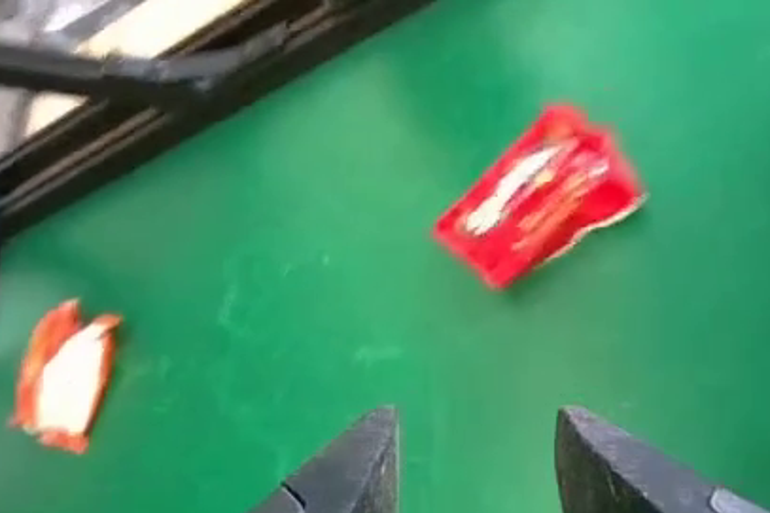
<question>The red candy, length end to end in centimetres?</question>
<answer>7.9 cm</answer>
